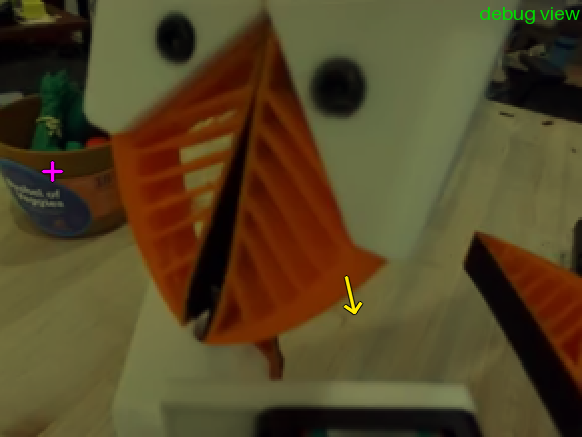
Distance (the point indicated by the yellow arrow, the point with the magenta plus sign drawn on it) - 28 centimetres
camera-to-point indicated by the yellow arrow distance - 39 centimetres
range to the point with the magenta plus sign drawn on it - 36 centimetres
